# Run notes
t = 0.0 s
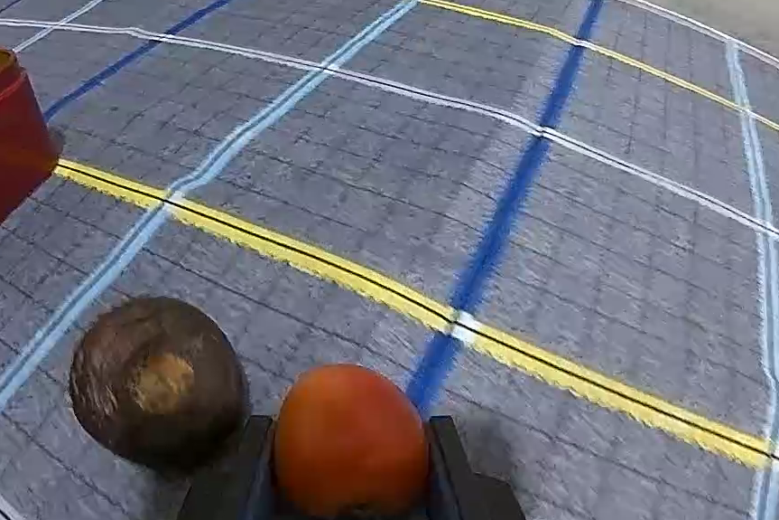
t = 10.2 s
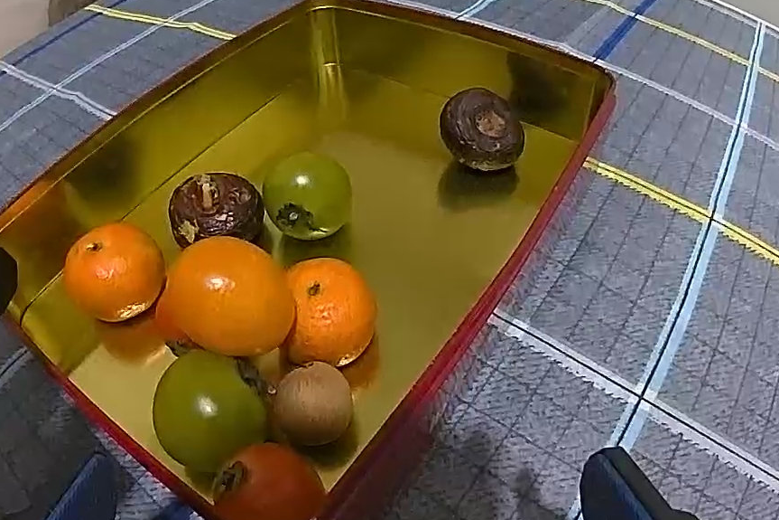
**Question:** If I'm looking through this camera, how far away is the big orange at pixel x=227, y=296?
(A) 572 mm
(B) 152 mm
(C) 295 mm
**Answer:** B

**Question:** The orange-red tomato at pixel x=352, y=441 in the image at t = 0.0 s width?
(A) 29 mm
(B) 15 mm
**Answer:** A

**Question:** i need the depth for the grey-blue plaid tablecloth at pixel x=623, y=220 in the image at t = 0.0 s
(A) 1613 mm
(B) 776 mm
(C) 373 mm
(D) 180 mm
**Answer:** D

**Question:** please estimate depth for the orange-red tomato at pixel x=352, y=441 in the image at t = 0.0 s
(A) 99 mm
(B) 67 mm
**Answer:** A

